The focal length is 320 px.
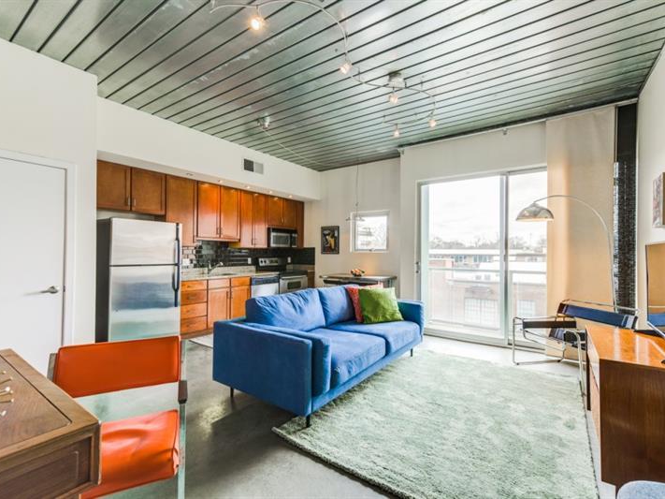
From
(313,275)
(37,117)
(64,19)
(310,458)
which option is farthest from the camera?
(313,275)

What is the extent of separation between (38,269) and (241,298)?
2757 mm

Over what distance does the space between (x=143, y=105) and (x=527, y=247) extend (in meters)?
4.85

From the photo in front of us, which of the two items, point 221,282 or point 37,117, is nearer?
point 37,117

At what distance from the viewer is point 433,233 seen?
4829mm

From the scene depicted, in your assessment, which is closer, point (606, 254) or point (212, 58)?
point (212, 58)

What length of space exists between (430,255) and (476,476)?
3384mm

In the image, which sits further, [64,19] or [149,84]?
[149,84]

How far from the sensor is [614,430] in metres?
1.54

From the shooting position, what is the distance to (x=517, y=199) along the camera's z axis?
13.5 ft

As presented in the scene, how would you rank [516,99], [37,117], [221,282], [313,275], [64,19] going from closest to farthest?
1. [64,19]
2. [37,117]
3. [516,99]
4. [221,282]
5. [313,275]

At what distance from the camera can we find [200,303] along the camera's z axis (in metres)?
4.63

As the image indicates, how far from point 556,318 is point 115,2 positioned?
4676 millimetres

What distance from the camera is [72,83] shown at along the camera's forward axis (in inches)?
115

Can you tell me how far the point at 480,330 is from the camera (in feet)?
14.4

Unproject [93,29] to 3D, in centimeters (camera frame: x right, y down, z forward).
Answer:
(-176, -162, 237)

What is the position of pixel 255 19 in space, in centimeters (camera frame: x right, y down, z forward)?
(-47, -141, 195)

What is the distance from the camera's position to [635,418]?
4.94 ft

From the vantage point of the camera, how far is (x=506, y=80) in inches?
115

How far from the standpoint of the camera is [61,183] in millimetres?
2908

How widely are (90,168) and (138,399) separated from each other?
86.2 inches

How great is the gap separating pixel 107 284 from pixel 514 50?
178 inches

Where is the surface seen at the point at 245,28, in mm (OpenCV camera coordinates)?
(-622, -1585, 2295)
